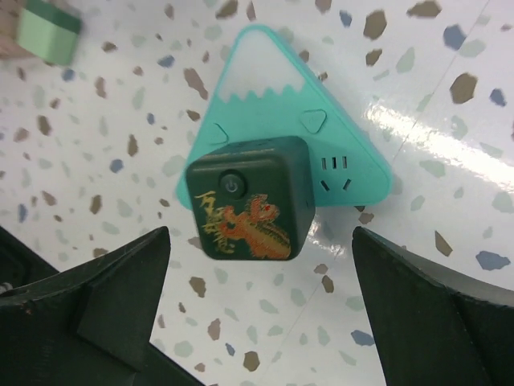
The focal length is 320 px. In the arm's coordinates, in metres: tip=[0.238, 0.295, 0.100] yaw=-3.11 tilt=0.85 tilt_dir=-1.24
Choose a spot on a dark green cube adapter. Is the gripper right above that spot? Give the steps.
Dark green cube adapter: pixel (250, 186)
Going straight down, the gripper lands at: (265, 233)
Offset right in the picture ≈ -0.006 m
Offset up in the picture ≈ 0.023 m
Picture right, in the arm's axes = (cos(yaw), sin(yaw)) = (cos(-3.11), sin(-3.11)) = (-1.000, -0.032)
Picture up, in the arm's axes = (-sin(yaw), cos(yaw)) = (0.032, -1.000)
Move = offset right * picture right + offset up * picture up = -0.006 * (-1.000, -0.032) + 0.023 * (0.032, -1.000) = (0.007, -0.023) m
Target = tip + move = (0.238, 0.295) + (0.007, -0.023) = (0.245, 0.272) m
Distance to move = sqrt(0.007^2 + (-0.023)^2) = 0.024 m
Lined up (within 0.02 m)? 0.024 >= 0.02, so no
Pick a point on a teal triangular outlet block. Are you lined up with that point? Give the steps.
Teal triangular outlet block: pixel (268, 96)
Going straight down, the gripper lands at: (265, 233)
Offset right in the picture ≈ -0.013 m
Offset up in the picture ≈ 0.077 m
Picture right, in the arm's axes = (cos(yaw), sin(yaw)) = (cos(-3.11), sin(-3.11)) = (-1.000, -0.032)
Picture up, in the arm's axes = (-sin(yaw), cos(yaw)) = (0.032, -1.000)
Move = offset right * picture right + offset up * picture up = -0.013 * (-1.000, -0.032) + 0.077 * (0.032, -1.000) = (0.015, -0.077) m
Target = tip + move = (0.238, 0.295) + (0.015, -0.077) = (0.253, 0.218) m
Distance to move = sqrt(0.015^2 + (-0.077)^2) = 0.078 m
Lined up (within 0.02 m)? 0.078 >= 0.02, so no
